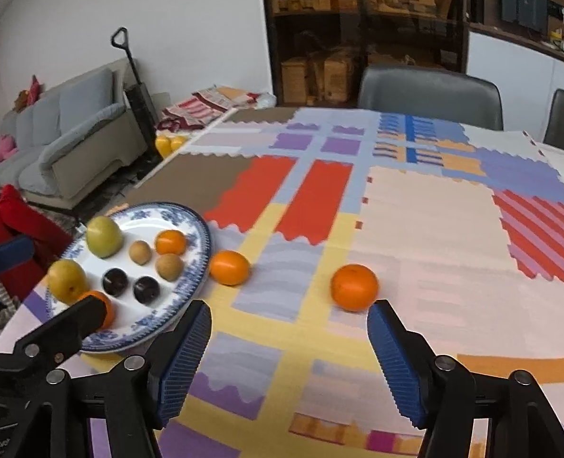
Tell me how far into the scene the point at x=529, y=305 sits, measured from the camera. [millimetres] Around 203 millimetres.
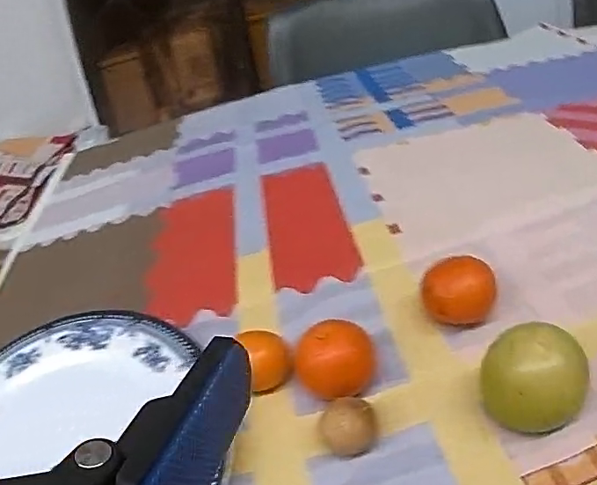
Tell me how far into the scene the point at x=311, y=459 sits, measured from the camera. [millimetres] Around 237 millimetres.
